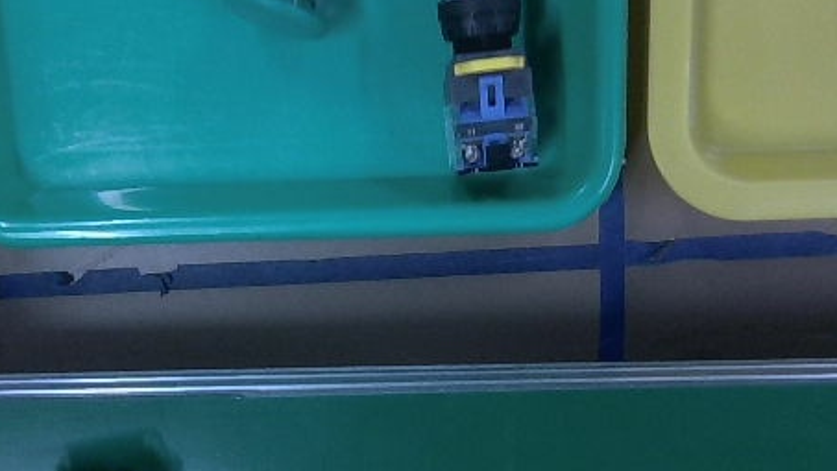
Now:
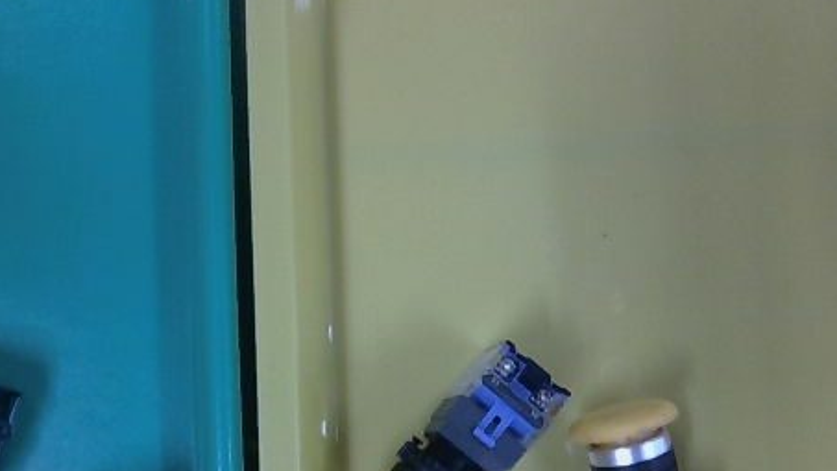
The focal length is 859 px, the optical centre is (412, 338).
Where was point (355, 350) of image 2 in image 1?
out of view
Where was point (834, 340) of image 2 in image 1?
out of view
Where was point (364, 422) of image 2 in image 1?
out of view
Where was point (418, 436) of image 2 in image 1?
out of view
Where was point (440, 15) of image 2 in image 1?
out of view
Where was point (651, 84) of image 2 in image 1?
out of view
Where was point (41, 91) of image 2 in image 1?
out of view
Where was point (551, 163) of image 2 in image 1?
out of view
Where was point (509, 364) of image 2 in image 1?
out of view
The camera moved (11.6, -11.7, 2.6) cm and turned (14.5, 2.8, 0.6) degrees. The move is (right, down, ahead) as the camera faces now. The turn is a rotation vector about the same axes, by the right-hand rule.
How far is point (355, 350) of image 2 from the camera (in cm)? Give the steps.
Match in image 1: out of view, so can't triangulate
Estimated depth ≈ 32.0 cm
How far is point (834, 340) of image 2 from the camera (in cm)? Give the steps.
Match in image 1: out of view, so can't triangulate
Estimated depth ≈ 32.5 cm
